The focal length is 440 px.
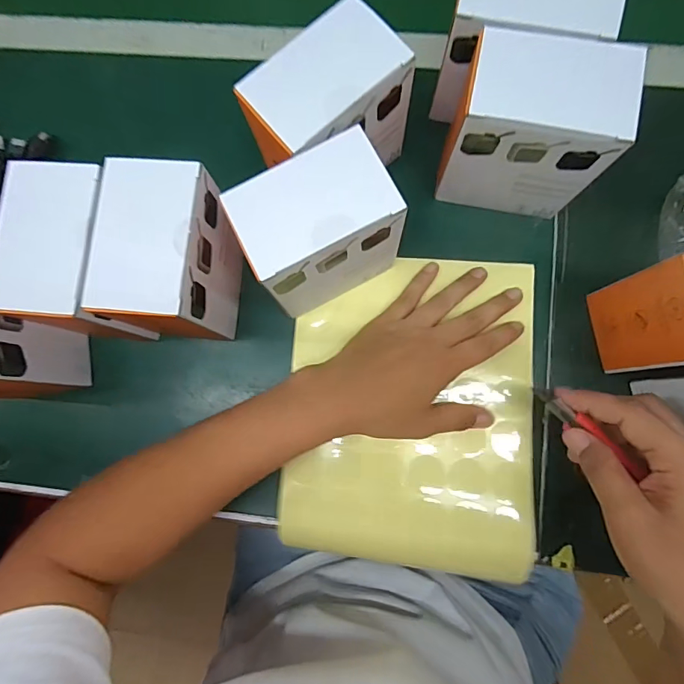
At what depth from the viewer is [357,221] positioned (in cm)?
25.9

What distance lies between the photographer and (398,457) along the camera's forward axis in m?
0.35

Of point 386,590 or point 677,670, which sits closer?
point 677,670

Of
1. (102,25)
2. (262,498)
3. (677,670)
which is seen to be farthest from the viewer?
(102,25)

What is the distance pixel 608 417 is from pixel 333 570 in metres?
0.30

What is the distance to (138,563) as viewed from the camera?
0.27 meters

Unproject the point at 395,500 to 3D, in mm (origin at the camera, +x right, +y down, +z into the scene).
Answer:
(41, 124, 347)

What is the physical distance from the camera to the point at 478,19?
274mm

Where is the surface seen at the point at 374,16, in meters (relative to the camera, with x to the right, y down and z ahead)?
(0.019, -0.199, 0.271)

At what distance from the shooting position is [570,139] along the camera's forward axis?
0.873ft

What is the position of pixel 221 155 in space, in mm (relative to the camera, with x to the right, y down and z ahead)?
(-113, -173, 408)

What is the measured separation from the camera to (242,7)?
2.437 ft

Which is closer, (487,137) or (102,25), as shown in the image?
(487,137)

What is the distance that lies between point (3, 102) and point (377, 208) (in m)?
0.40

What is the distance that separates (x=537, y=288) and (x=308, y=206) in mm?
206

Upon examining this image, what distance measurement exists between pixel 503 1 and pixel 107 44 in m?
0.35

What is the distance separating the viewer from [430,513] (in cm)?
34.3

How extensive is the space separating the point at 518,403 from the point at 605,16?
25.6cm

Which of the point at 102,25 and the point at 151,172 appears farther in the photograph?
the point at 102,25

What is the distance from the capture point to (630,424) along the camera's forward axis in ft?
0.86

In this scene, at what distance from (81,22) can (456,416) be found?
484 millimetres

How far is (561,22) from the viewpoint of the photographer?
10.60 inches

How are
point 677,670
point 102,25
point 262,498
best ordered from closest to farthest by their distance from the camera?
point 677,670 < point 262,498 < point 102,25
